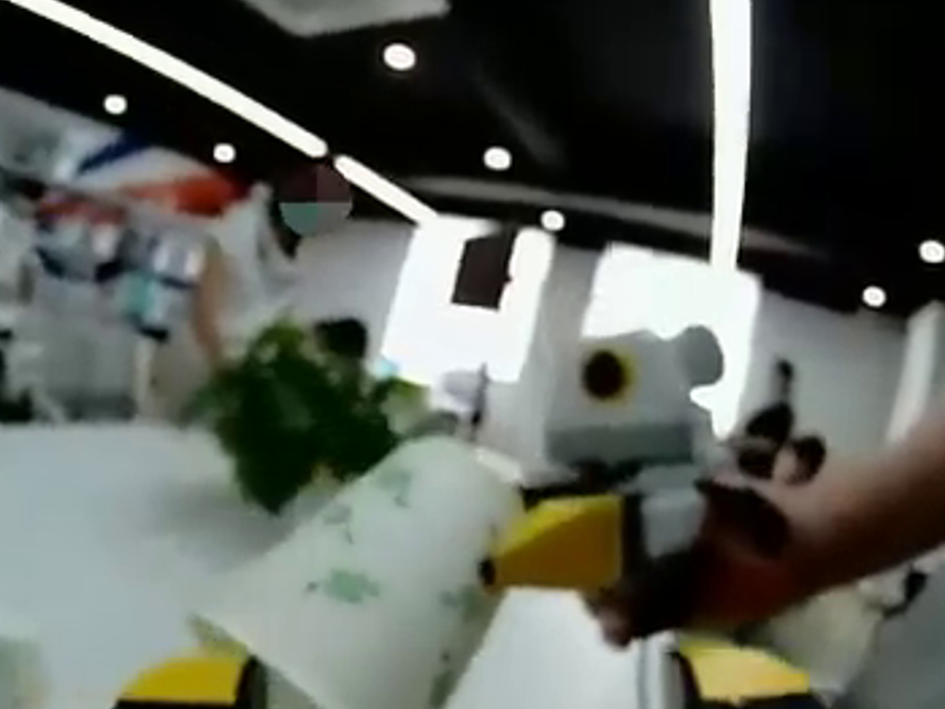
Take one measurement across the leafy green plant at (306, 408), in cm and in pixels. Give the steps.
Physical span: about 23.5 cm
Edges: (236, 470), (359, 363)
Apparent span = sqrt((359 - 236)^2 + (470 - 363)^2) = 163 px
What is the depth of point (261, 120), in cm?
385.4
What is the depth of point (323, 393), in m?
0.77
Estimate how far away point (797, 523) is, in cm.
25.7
